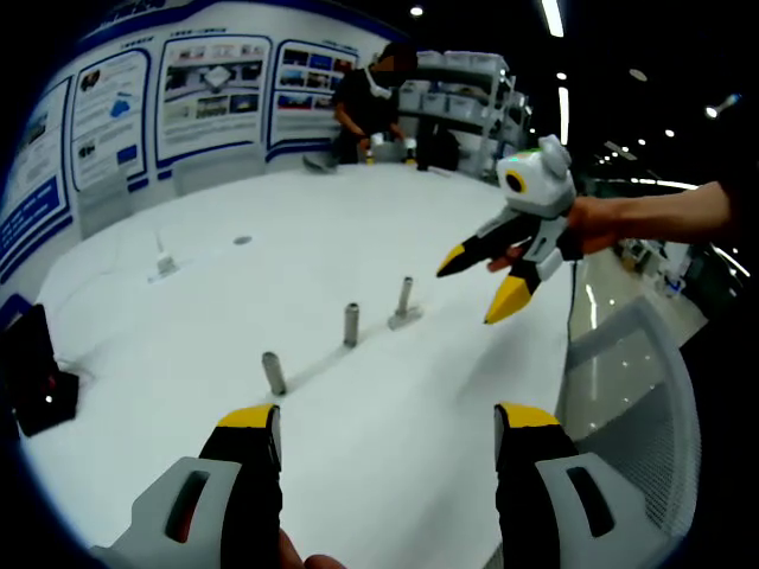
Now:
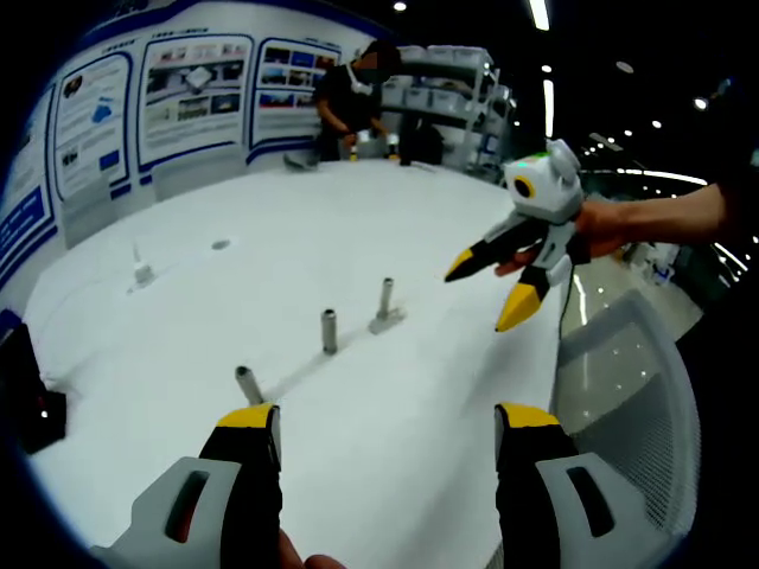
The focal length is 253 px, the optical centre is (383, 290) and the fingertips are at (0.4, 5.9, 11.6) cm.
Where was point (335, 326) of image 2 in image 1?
[357, 320]
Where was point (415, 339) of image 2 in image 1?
[431, 336]
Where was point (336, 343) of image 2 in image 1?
[356, 336]
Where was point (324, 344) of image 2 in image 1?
[345, 336]
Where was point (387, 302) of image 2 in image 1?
[406, 300]
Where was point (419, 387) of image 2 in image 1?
[433, 381]
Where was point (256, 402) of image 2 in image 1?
[276, 391]
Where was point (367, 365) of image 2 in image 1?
[385, 359]
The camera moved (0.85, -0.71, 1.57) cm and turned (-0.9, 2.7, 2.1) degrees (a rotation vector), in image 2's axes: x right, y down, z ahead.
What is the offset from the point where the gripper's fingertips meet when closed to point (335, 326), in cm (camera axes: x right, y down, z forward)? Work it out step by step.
In image 1: (357, 320)
Lens distortion: too large to triangulate
Depth by eye ≈ 24.9 cm
Right of the camera ≈ -4.9 cm
Down from the camera ≈ 3.6 cm
Offset = (right, down, depth) - fingertips = (-4.9, 3.6, 24.9) - (0.4, 5.9, 11.6) = (-5.3, -2.3, 13.3) cm
Would closing now pinch that exact spot? no
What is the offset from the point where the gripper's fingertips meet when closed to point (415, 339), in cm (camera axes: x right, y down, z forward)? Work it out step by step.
In image 1: (431, 336)
Lens distortion: small
Without the rotation = (431, 336) rotated by (0.9, -2.7, -2.1) degrees = (420, 330)
Parallax in y = 330 - 339 = -9 px, too small to triangulate
Depth by eye ≈ 30.6 cm
Right of the camera = (x - centre x) · depth / focal length = (415 - 383) · 30.6 / 253 = 3.9 cm
Down from the camera = (y - centre y) · depth / focal length = (339 - 290) · 30.6 / 253 = 5.9 cm
Offset = (right, down, depth) - fingertips = (3.9, 5.9, 30.6) - (0.4, 5.9, 11.6) = (3.5, 0.0, 19.0) cm
Would closing now pinch that exact spot? no
